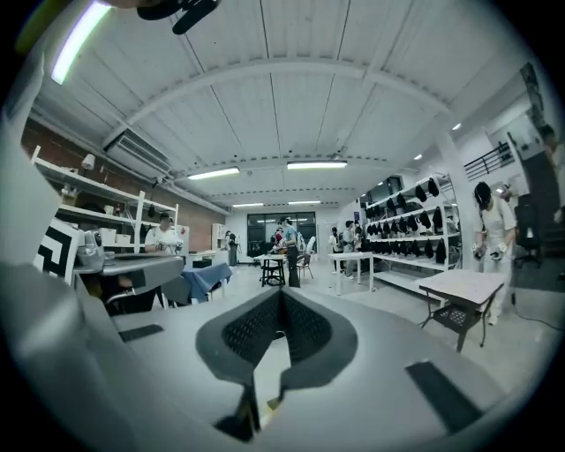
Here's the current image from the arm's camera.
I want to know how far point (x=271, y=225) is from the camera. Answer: 5.01 m
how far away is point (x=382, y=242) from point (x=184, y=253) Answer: 4.62 m
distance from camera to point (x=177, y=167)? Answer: 2.58 m
